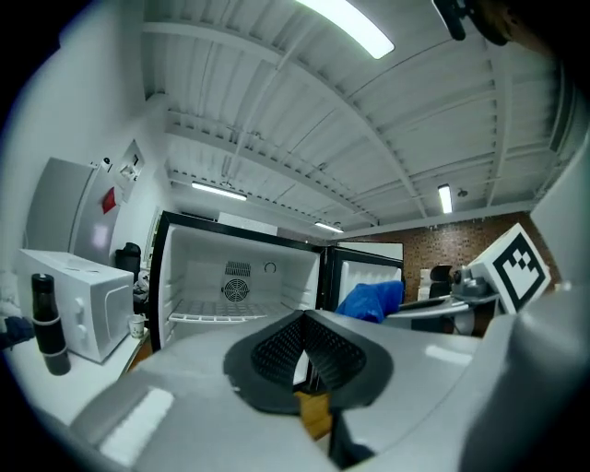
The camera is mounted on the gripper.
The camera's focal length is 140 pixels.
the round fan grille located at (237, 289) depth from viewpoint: 1.5ft
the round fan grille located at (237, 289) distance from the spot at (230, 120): 7.2ft
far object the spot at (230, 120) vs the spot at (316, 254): The spot at (230, 120)
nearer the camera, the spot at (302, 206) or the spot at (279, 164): The spot at (279, 164)
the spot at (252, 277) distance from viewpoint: 1.6ft
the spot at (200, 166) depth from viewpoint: 7.7ft
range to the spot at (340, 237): 15.4ft
